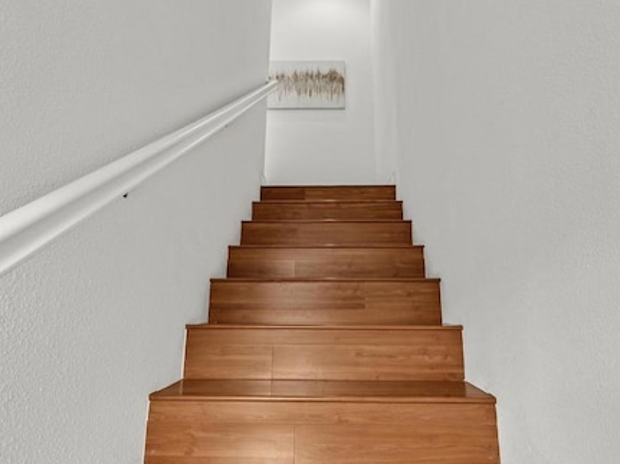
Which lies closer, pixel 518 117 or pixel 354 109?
pixel 518 117

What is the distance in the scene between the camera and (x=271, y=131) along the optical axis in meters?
4.74

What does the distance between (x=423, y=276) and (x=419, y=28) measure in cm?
128

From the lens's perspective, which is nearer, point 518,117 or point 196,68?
point 518,117

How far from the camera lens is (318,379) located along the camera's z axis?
1586 mm

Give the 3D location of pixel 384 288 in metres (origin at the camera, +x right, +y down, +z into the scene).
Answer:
(0.32, 0.23, 1.89)

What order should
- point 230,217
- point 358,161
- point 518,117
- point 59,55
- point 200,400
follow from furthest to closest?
point 358,161, point 230,217, point 200,400, point 518,117, point 59,55

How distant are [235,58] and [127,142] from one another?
1.31 meters

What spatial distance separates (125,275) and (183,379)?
23.2 inches

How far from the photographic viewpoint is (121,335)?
1.19 meters

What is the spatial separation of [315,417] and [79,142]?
96 cm

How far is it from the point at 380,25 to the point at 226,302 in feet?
9.99

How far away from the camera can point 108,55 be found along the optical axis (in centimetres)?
106

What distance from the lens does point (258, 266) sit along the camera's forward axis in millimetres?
2244

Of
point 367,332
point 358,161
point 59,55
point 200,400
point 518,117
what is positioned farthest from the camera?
point 358,161

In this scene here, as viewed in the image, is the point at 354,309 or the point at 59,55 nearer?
the point at 59,55

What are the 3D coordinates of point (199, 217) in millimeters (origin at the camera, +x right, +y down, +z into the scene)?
(-442, -61, 1806)

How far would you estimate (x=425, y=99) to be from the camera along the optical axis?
7.10 feet

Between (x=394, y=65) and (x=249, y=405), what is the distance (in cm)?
253

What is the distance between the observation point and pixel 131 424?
1.25 m

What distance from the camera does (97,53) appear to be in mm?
1011

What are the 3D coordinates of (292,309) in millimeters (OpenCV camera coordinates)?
(-69, 319, 1885)

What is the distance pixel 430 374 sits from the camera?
1.60 meters
